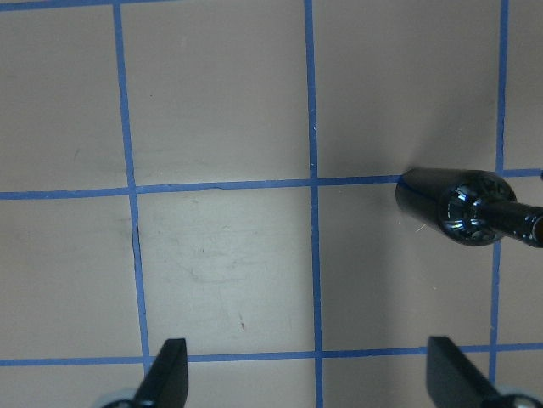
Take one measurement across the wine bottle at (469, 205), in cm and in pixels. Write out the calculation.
Real size ≈ 6.8 cm
Opposite edges: (468, 244), (471, 170)
Size in pixels = √((471 − 468)² + (244 − 170)²) = 74 px
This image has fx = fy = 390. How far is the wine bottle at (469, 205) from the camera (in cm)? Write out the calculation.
Distance = focal length × real size / size in pixels = 390 × 6.8 / 74 = 35.8 cm
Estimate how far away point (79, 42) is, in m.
0.500
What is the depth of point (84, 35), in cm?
49.8
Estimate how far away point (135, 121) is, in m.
0.511
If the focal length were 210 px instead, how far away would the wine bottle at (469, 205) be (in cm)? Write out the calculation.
Distance = focal length × real size / size in pixels = 210 × 6.8 / 74 = 19.3 cm
